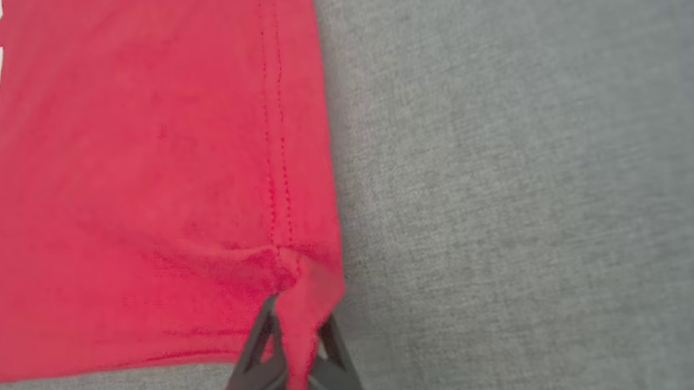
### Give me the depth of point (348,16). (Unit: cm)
roughly 12.8 cm

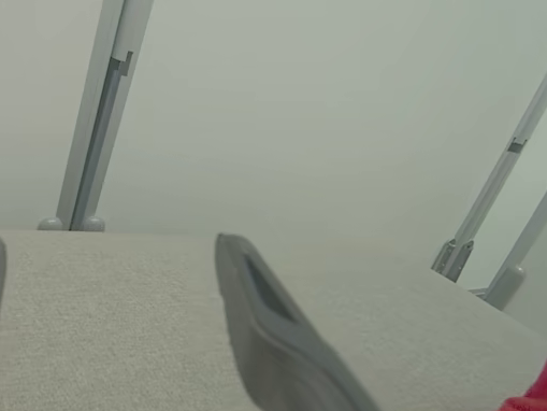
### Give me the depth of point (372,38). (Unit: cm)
roughly 94.7 cm

